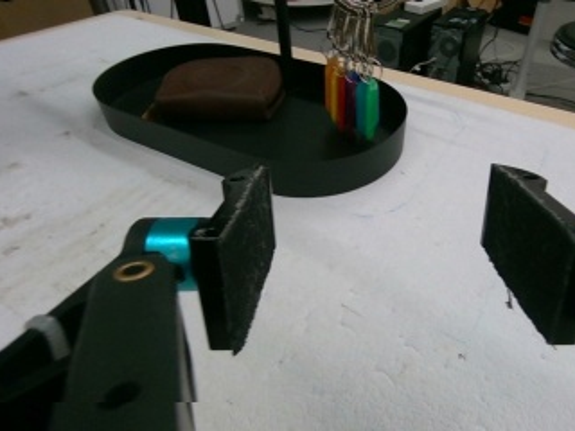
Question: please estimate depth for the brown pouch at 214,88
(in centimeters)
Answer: about 34.1 cm

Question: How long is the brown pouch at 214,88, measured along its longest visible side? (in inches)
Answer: about 4.2 in

